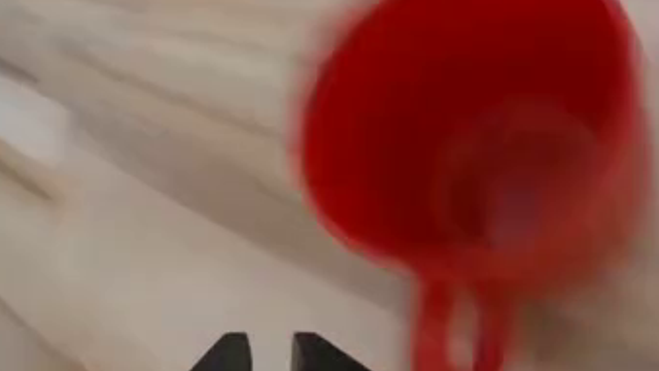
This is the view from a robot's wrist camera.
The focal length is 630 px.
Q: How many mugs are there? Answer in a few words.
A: Just one mug.
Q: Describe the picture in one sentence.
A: A blurry close-up looks into a red mug above a pale, wood-like surface, with two dark gripper tips at the bottom edge.
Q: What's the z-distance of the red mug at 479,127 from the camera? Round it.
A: Approx. 25 centimeters
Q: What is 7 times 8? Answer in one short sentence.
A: Seven times eight is 56.
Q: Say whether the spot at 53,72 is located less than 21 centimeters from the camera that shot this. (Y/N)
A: N
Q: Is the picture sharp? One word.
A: No
